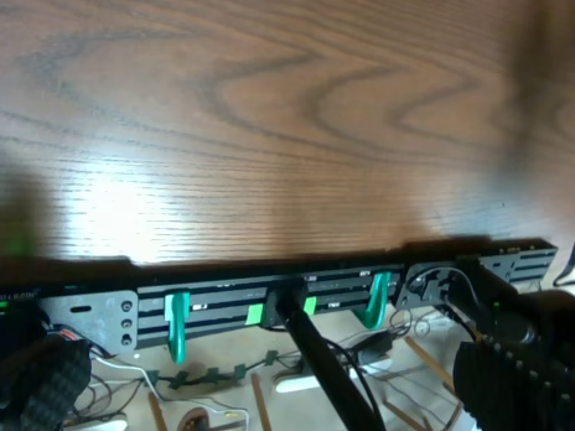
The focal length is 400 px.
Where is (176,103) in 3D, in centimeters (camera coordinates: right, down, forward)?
(-8.6, -8.6, 30.7)

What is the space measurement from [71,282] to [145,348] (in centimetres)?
9.9

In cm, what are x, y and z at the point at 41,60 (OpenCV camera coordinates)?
(-16.2, -10.3, 25.8)

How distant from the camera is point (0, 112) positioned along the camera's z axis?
0.261m

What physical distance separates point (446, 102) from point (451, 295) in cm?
24.3

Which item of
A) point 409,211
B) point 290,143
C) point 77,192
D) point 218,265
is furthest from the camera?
point 409,211

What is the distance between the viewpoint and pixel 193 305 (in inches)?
14.89

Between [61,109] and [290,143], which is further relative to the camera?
[290,143]

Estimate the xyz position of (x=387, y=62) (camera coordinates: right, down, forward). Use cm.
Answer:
(9.0, -13.9, 36.9)

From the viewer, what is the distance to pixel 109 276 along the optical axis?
0.348 metres

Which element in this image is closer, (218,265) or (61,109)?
(61,109)

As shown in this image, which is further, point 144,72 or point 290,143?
point 290,143

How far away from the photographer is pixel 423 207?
47.7cm

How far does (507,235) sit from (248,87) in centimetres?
44.7

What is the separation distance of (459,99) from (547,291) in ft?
0.728

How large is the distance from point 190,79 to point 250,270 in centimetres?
19.0

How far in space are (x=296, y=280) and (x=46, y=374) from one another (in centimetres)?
34.3

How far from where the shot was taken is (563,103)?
49.8cm

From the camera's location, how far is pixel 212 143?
0.334 m

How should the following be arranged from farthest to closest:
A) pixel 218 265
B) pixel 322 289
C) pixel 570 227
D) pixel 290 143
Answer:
1. pixel 570 227
2. pixel 322 289
3. pixel 218 265
4. pixel 290 143

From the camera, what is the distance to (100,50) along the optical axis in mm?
270

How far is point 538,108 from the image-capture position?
484mm

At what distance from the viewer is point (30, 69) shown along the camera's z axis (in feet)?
0.847
